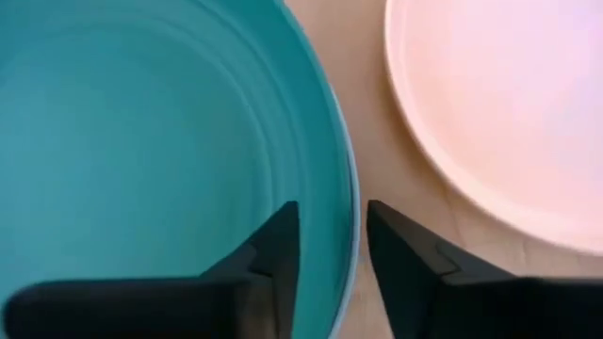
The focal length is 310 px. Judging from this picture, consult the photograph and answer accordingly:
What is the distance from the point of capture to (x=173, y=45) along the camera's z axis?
5.81 inches

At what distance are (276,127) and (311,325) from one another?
86 millimetres

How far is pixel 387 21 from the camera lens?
14.0 cm

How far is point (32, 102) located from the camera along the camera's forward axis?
6.04 inches

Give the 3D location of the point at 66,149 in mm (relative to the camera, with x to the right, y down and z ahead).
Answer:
(-119, -11, 152)

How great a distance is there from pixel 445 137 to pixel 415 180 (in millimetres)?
24

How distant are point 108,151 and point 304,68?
10.5 cm

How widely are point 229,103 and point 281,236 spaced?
0.291 feet

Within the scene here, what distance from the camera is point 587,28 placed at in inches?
5.30

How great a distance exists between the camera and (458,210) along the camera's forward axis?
0.451 ft

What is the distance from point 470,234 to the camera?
0.448ft

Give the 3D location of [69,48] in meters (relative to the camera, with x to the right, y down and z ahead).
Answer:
(-0.119, -0.062, 0.153)

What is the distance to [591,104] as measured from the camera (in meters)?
0.13

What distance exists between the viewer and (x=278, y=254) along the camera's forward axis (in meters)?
0.07

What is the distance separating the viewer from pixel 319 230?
12.9 centimetres

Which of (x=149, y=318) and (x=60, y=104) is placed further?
(x=60, y=104)

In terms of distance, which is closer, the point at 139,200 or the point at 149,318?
the point at 149,318

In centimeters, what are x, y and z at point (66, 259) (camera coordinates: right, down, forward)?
(-11.7, 4.4, 14.9)

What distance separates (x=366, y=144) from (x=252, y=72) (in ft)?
0.21

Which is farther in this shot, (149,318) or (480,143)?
(480,143)

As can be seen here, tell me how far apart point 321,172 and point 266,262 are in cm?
7.2
